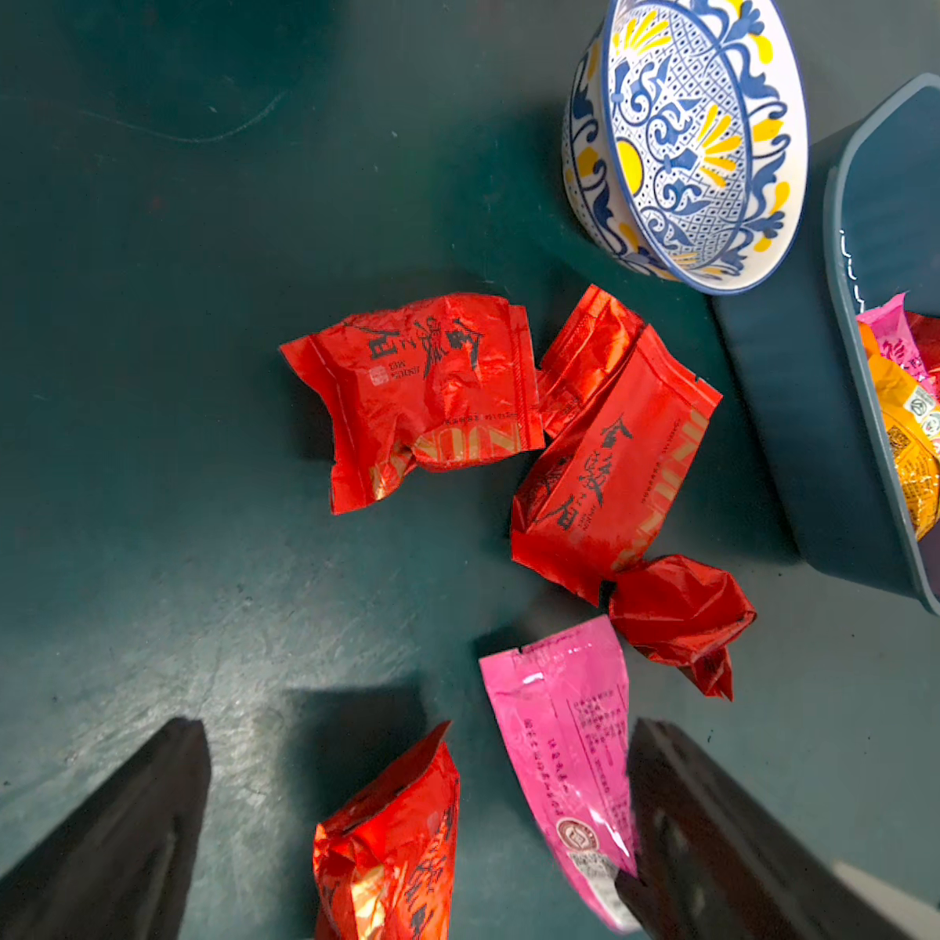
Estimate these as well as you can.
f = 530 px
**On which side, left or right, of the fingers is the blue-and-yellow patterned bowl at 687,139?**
right

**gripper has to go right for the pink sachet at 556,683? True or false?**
true

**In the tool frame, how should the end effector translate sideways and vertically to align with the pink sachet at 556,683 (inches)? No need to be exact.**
right 2 in, then down 3 in

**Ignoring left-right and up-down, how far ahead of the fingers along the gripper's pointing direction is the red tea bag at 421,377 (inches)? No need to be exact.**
4 in

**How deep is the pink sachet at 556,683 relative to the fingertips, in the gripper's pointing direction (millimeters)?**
84 mm

